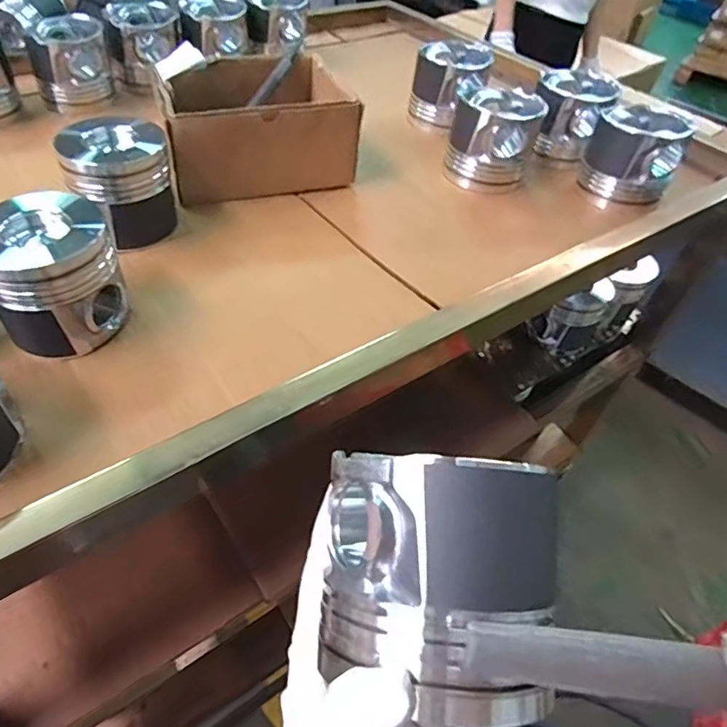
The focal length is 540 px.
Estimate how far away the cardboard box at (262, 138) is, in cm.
60.7
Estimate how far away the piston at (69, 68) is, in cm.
70.0
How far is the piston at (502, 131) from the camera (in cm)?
62.4
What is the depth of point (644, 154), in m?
0.567
